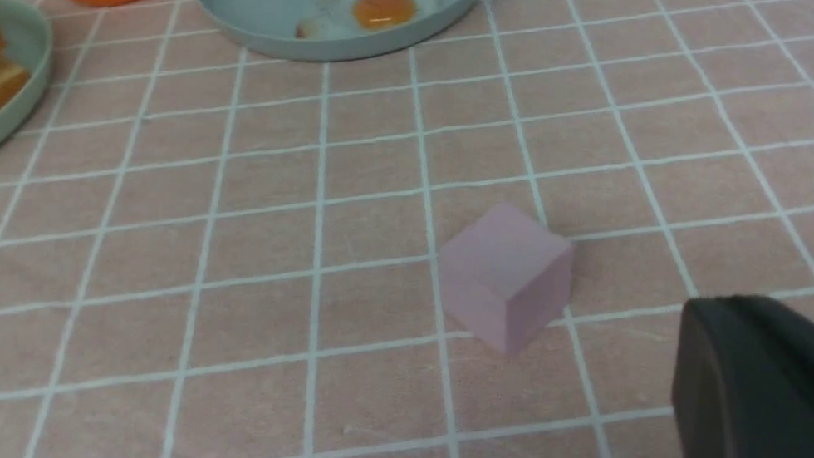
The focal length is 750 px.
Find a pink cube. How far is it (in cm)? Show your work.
Location: (506, 259)
Opposite edges: (469, 330), (539, 223)
Size in pixels = √((539 - 469)² + (330 - 223)²) = 128 px
Actual size ≈ 4.7 cm
Distance = focal length · actual size / size in pixels = 750 · 4.7 / 128 = 27.5 cm
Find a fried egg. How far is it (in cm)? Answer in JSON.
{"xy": [366, 6], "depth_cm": 44.1}
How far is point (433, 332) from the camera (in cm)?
28.1
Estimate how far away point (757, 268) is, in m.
0.291
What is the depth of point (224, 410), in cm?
26.5
